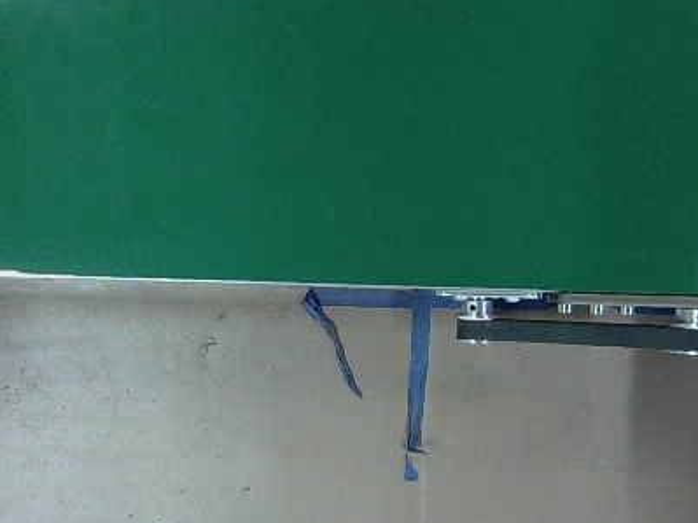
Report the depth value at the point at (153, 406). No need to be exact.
0.45 meters
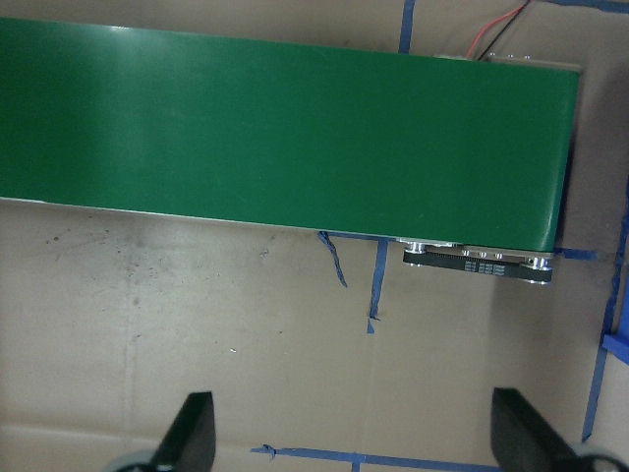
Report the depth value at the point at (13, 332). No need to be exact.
0.48 meters
